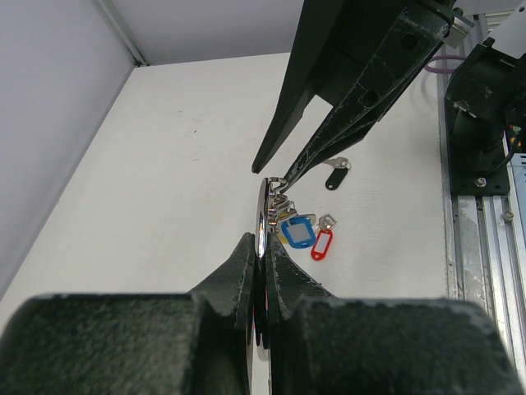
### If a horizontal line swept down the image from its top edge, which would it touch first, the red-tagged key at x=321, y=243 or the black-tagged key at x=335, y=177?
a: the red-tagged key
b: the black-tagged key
b

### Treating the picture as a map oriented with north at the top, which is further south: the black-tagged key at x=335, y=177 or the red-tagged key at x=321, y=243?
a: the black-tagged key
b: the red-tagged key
b

